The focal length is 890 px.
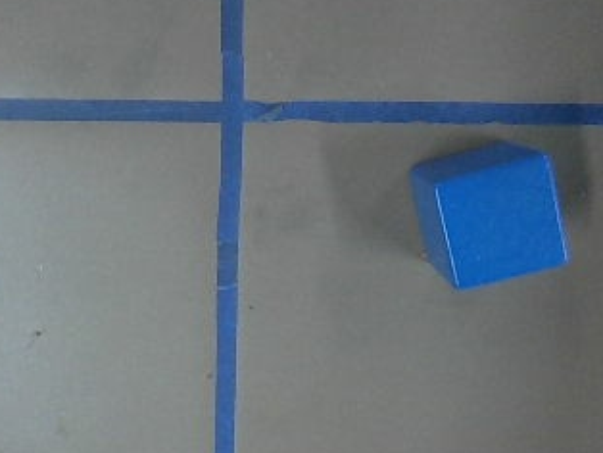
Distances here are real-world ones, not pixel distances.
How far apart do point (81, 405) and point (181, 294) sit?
0.077 metres

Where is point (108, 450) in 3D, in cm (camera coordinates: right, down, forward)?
(-9.8, 11.4, 44.3)

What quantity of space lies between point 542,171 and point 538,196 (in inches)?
0.41

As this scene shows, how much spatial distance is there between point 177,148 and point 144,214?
3.5cm

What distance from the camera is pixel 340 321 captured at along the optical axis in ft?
1.449

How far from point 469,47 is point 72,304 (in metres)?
0.222

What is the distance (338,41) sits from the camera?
0.415m

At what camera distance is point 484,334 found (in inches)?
17.73

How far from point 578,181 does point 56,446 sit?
0.937 ft

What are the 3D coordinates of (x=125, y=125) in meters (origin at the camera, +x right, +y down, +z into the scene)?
(-0.082, -0.047, 0.412)

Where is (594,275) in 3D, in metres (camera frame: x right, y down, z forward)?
(0.140, 0.024, 0.450)

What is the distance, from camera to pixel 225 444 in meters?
0.448

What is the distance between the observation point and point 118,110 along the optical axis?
16.18 inches

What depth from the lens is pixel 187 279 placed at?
430 mm

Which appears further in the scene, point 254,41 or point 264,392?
point 264,392

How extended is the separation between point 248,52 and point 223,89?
0.065 ft

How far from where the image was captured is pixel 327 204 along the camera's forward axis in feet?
1.409

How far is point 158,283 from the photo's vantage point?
1.407 feet

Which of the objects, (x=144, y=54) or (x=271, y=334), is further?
(x=271, y=334)

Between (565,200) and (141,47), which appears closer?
(141,47)

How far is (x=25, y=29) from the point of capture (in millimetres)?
400
